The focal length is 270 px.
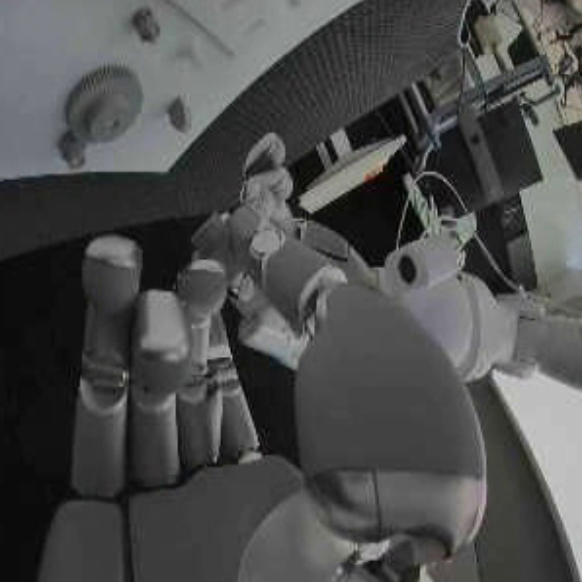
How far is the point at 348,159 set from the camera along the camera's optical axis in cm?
124.1

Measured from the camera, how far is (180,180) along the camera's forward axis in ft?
1.242

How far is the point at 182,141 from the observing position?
0.281 metres

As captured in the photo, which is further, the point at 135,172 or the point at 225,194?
the point at 225,194

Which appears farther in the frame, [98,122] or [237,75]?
[237,75]

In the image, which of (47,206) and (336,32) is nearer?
(47,206)

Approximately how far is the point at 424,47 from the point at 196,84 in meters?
0.412

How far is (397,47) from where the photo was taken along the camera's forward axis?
33.5cm

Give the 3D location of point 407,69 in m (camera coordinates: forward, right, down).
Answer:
(0.430, 0.237, -0.350)

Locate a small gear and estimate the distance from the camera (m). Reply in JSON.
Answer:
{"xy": [102, 100], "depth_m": 0.133}

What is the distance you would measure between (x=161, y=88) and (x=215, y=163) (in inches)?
8.77

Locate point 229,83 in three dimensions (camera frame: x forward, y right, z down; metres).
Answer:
(0.235, -0.059, -0.173)

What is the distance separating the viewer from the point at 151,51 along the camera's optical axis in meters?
0.143

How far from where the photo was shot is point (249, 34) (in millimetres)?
180

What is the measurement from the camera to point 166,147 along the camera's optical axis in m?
0.270

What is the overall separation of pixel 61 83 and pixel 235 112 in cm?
22.1

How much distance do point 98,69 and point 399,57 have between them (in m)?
0.447

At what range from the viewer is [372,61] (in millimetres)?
349
